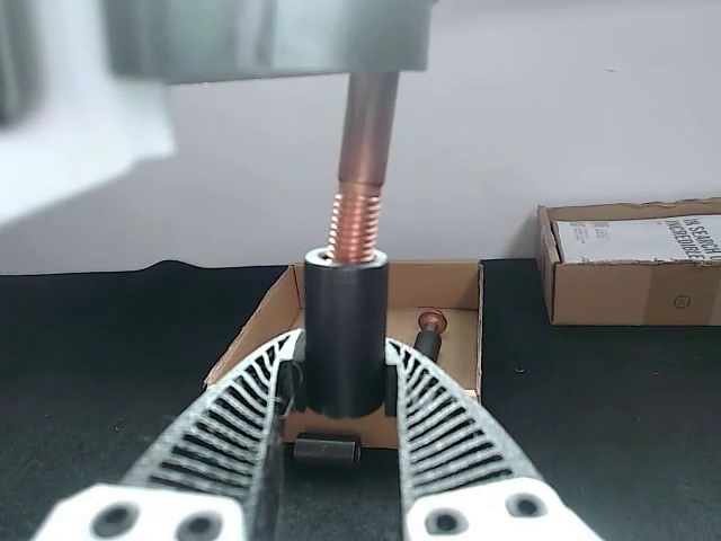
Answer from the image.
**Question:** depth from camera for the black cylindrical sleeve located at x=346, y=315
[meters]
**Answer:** 0.110 m

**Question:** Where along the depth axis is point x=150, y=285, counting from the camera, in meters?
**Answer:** 0.571 m

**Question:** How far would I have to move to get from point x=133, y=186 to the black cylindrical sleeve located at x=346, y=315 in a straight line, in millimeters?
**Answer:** 496 mm

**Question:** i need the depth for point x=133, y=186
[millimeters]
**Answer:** 538 mm

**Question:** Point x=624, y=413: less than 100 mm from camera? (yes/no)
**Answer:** no

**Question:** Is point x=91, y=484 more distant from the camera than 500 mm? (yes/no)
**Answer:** no

